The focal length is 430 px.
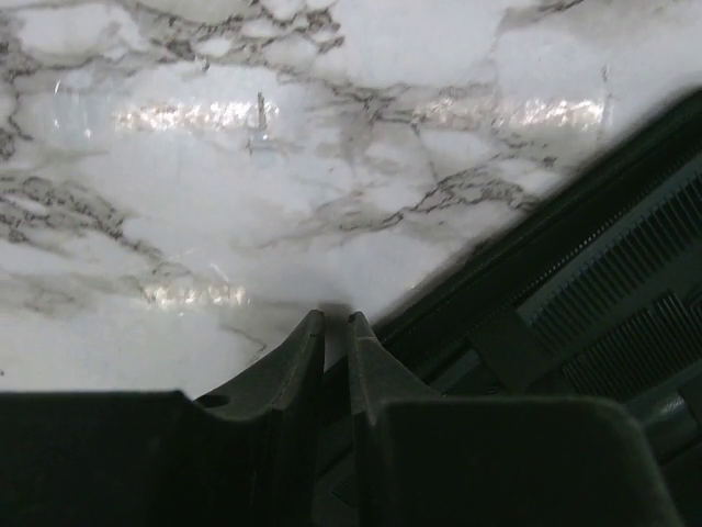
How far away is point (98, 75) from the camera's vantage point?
0.125 m

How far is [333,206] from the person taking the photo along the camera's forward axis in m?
0.142

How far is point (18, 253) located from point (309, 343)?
10.4 cm

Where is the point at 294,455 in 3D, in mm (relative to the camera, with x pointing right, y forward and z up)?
(-12, 85, -37)

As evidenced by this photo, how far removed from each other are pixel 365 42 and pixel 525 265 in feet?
0.295

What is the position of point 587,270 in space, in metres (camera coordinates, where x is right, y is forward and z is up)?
(0.083, 0.151, -0.001)

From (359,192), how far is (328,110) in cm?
2.7

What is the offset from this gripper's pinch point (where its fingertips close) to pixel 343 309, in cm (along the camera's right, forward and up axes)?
(0.3, 0.3, 0.5)

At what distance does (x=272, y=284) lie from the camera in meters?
0.148

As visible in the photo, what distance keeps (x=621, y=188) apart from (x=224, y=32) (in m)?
0.135

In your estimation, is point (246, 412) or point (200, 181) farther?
point (200, 181)

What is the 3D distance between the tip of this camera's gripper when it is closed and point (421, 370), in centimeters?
3.8

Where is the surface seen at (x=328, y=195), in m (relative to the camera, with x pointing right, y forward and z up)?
(-0.008, 0.140, 0.024)

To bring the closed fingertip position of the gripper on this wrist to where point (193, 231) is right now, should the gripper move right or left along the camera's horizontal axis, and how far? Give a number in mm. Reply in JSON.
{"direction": "left", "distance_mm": 46}

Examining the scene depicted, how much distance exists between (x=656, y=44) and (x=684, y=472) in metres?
0.161

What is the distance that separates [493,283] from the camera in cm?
15.1

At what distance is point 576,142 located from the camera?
141 millimetres

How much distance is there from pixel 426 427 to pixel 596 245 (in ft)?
0.467

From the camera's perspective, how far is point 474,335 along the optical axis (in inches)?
6.14

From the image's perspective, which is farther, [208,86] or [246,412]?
[208,86]

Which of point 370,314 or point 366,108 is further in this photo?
point 370,314

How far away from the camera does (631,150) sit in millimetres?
140

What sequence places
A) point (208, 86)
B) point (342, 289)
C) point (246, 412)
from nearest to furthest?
point (246, 412)
point (208, 86)
point (342, 289)

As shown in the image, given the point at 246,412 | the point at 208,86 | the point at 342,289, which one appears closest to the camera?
the point at 246,412

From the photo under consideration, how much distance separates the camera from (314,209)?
0.464ft

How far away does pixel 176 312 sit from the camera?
0.487 ft

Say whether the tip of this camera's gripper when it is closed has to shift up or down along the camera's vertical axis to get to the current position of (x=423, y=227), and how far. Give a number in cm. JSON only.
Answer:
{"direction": "up", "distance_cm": 3.3}
